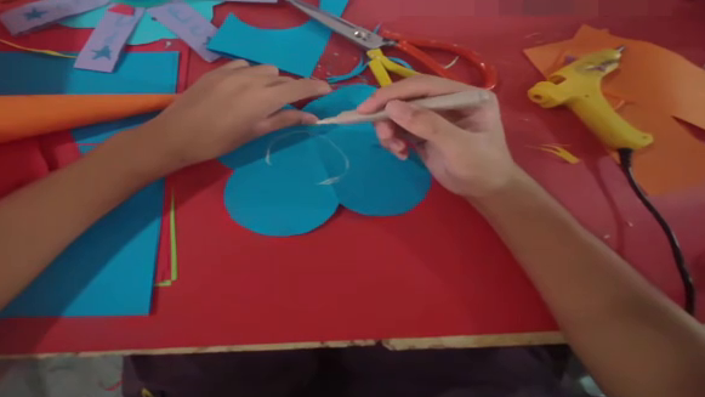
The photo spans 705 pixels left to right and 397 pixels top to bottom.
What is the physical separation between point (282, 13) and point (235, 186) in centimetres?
23.7

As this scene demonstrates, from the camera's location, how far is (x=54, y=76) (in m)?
0.289

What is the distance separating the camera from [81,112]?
27.0 centimetres

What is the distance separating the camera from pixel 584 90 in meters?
0.379

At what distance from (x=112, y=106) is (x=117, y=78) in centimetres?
5.1

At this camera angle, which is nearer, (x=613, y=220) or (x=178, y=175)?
(x=178, y=175)

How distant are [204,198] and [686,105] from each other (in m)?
0.462

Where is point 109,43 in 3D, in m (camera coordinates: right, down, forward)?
(-0.227, -0.191, 0.304)

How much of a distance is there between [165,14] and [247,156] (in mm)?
213

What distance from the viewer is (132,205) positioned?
0.937 feet

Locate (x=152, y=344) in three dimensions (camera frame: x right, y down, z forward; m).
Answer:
(-0.147, 0.140, 0.282)

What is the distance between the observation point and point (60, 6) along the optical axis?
303 mm

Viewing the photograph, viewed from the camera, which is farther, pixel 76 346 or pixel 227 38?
pixel 227 38

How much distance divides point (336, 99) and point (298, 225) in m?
0.155

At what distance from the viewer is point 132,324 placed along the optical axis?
10.90 inches

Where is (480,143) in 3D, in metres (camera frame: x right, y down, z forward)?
(0.079, -0.047, 0.259)

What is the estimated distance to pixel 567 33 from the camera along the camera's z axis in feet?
1.368

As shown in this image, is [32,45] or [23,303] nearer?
[23,303]

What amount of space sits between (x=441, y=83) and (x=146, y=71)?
258 millimetres

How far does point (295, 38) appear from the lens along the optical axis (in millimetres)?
346

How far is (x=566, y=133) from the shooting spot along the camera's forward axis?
0.392 meters
